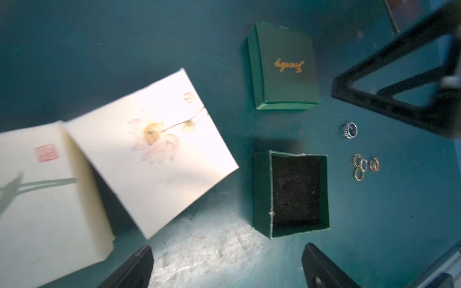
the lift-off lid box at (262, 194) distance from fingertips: 8.2 centimeters
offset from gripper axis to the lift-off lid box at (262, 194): 3.6 centimeters to the right, then 2.5 centimeters down
